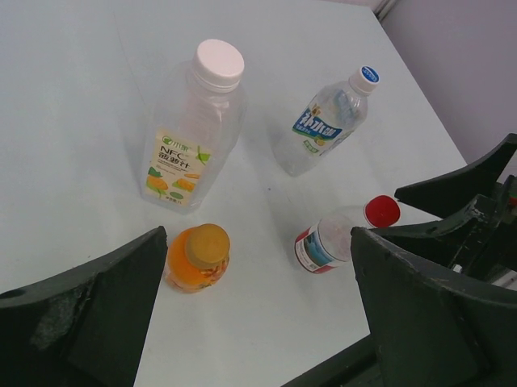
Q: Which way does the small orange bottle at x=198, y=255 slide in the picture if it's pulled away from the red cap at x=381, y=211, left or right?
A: left
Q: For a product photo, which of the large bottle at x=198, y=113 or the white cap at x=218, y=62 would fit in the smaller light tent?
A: the white cap
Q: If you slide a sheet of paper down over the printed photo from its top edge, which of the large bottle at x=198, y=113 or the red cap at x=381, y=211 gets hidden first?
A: the large bottle
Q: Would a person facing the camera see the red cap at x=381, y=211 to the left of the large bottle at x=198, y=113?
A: yes
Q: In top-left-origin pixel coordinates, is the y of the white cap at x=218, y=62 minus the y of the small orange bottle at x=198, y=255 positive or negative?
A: negative
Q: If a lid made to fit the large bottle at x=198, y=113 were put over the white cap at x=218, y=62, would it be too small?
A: no
